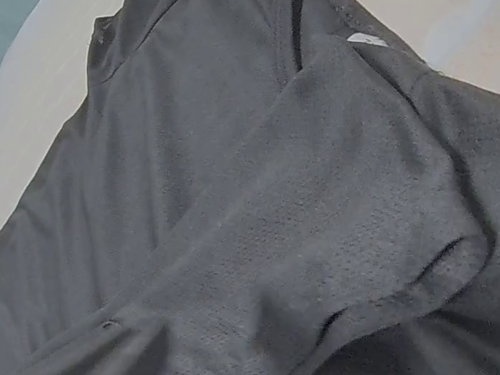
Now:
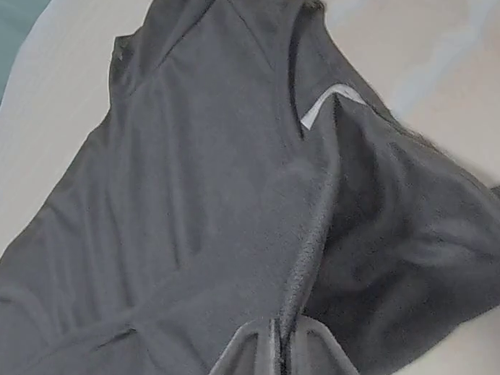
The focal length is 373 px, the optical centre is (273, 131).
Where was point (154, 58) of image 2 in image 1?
[137, 36]
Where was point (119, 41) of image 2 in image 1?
[100, 23]
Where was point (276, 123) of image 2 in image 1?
[278, 88]
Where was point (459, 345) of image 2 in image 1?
out of view
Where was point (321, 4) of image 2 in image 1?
out of view
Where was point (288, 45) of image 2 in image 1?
out of view
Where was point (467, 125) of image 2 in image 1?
out of view
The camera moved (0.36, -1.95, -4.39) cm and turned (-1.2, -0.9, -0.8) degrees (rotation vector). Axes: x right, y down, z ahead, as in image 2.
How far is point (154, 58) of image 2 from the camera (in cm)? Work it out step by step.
Same point in image 1: (137, 36)
Lens distortion: too large to triangulate
Estimated depth ~ 35.7 cm
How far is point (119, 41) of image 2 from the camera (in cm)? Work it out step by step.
Same point in image 1: (100, 23)
Lens distortion: too large to triangulate
Estimated depth ~ 40.5 cm
